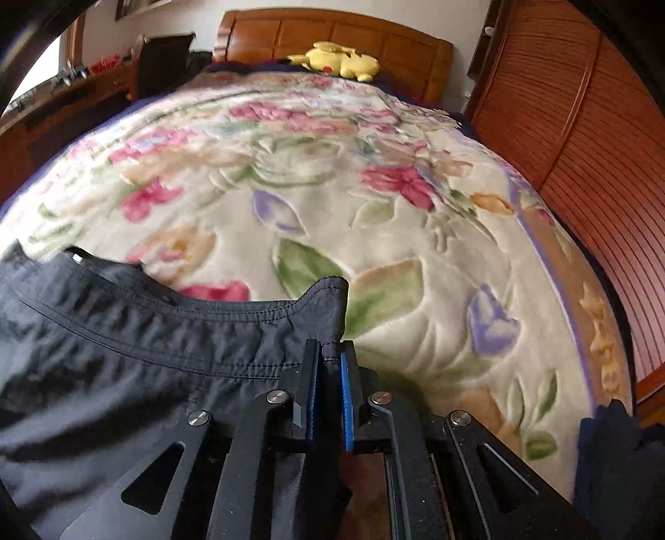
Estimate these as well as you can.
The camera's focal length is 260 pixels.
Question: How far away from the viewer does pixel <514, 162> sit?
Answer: 72.5 centimeters

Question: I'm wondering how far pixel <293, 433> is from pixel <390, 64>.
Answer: 173.8 centimeters

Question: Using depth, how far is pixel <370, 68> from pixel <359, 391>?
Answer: 152.9 centimeters

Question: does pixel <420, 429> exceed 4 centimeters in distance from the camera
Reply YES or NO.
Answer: YES

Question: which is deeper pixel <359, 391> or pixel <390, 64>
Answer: Pixel <390, 64>

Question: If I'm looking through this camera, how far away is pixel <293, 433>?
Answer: 6.9 centimeters

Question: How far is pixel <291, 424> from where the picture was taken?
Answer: 7.2 centimeters

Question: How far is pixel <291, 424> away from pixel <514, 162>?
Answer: 105.8 centimeters

